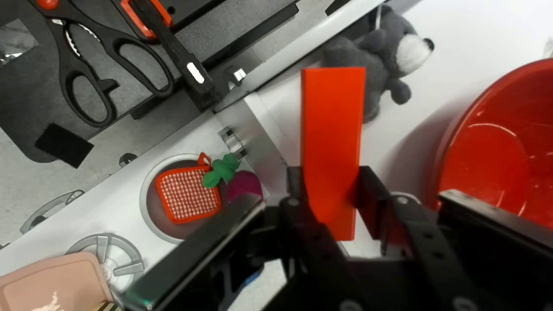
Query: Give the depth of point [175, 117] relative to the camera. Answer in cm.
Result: 96.5 centimeters
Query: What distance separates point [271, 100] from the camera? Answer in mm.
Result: 193 millimeters
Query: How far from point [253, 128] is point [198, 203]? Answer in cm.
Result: 39.7 centimeters
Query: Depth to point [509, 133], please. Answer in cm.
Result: 21.6 centimeters
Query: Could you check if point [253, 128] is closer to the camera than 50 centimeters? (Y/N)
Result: Y
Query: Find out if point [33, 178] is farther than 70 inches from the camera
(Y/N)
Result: N
